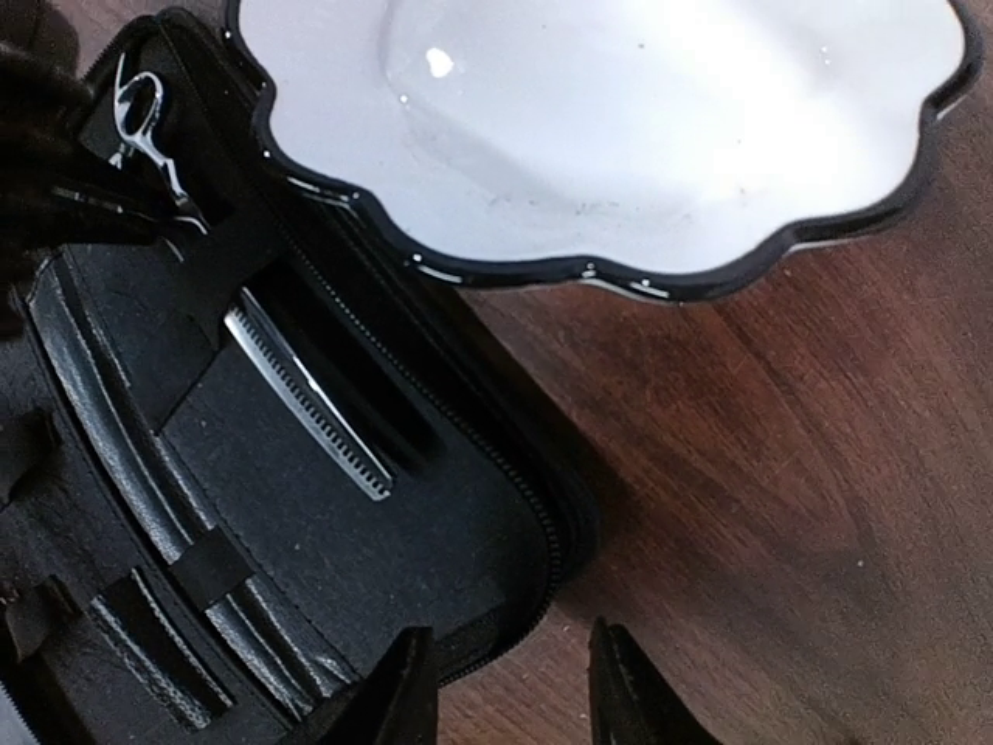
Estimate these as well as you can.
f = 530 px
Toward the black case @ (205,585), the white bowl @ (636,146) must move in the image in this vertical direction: down.
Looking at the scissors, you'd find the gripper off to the right in this shot.
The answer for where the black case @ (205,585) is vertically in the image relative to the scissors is down.
